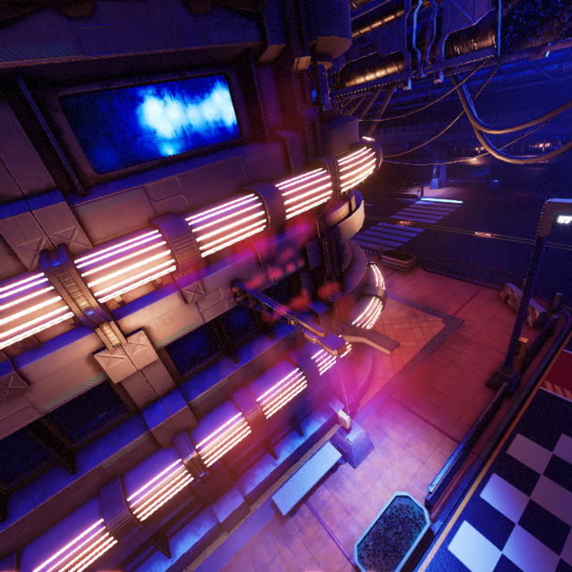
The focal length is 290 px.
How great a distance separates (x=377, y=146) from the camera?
7.43m

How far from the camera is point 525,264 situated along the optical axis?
17.5 meters

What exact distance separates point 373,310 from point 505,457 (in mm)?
6379

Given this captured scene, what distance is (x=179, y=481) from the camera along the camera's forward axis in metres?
6.10

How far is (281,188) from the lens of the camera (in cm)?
553

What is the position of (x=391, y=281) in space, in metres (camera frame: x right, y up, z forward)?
(6.91, 0.32, 18.67)

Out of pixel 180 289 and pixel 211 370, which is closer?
pixel 180 289

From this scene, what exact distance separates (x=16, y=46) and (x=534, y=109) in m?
33.7

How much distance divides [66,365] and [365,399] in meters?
10.4

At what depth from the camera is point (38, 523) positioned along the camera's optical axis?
214 inches

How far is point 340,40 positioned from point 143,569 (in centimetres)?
1459

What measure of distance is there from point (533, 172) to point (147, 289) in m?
34.4

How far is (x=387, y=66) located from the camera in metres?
10.5

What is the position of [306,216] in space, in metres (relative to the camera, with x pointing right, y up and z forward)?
(0.48, 1.65, 6.80)

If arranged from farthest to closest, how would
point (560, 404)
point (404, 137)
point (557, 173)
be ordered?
point (404, 137), point (557, 173), point (560, 404)

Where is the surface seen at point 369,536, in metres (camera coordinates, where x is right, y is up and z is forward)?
(2.21, -6.64, 7.57)

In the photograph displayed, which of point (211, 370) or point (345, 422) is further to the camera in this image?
point (345, 422)

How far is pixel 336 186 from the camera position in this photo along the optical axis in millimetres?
6355

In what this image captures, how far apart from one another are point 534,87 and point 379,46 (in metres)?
24.4

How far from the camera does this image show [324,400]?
11078mm

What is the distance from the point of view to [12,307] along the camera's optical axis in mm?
3604

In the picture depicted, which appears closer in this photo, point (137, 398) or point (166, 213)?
point (166, 213)

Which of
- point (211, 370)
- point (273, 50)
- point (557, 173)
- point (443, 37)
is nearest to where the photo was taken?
point (273, 50)
